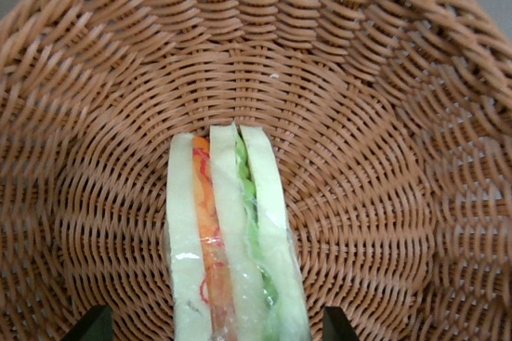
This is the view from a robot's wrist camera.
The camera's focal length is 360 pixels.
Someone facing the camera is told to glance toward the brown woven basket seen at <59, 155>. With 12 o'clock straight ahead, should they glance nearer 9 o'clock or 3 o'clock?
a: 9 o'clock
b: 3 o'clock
b
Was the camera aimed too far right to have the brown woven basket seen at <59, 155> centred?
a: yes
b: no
a
